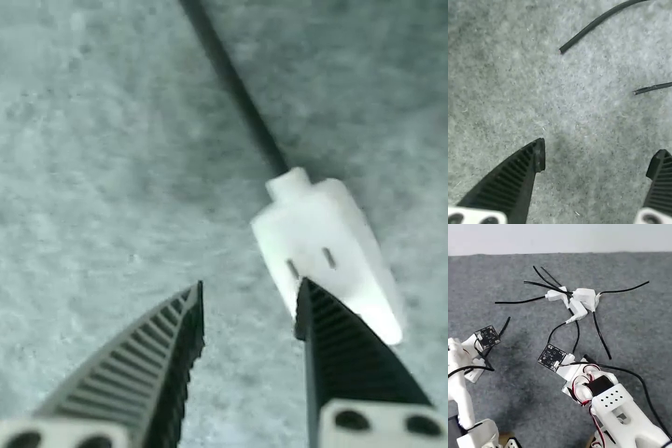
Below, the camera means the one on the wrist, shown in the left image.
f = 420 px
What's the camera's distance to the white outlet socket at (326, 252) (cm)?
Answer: About 14.1 cm.
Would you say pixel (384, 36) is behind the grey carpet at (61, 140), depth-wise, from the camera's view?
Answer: nope
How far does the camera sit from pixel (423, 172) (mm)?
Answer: Its depth is about 140 mm.
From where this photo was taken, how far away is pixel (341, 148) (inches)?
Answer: 5.7 in from the camera.
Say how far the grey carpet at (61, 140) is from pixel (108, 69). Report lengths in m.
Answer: Around 0.037 m.
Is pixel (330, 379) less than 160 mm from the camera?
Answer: yep
